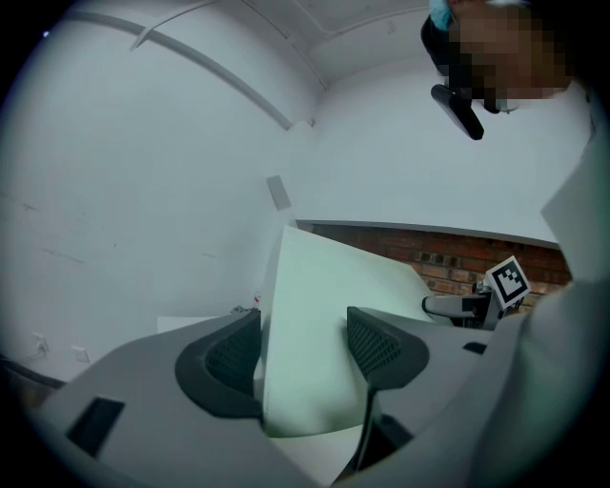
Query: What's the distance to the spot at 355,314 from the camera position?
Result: Maybe 8.2cm.
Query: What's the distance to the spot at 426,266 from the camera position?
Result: Maybe 55.7cm.
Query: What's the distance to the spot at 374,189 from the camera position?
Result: Maybe 65.8cm.
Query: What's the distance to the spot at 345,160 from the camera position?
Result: Maybe 81.2cm.
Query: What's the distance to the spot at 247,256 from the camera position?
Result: Maybe 88.9cm.
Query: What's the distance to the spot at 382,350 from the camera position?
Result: Maybe 5.6cm.
